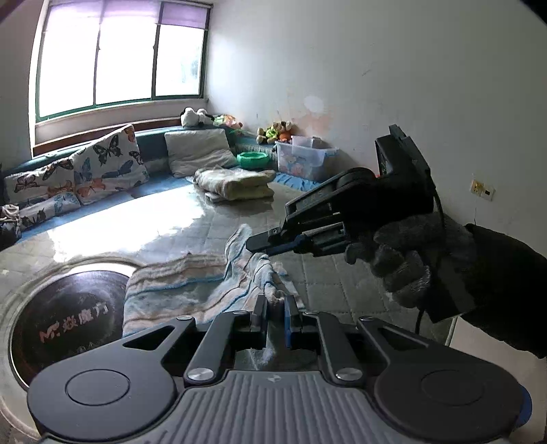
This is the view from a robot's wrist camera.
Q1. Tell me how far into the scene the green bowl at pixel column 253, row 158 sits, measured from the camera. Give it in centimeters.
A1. 201.2 centimeters.

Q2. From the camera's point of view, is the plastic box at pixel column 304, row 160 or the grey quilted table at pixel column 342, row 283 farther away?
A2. Looks like the plastic box.

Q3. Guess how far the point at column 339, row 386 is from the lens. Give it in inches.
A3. Its depth is about 2.3 inches.

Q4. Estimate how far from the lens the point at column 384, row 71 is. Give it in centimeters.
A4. I'd estimate 142.5 centimeters.

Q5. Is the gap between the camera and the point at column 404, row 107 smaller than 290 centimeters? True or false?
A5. true

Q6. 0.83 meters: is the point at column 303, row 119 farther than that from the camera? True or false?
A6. true

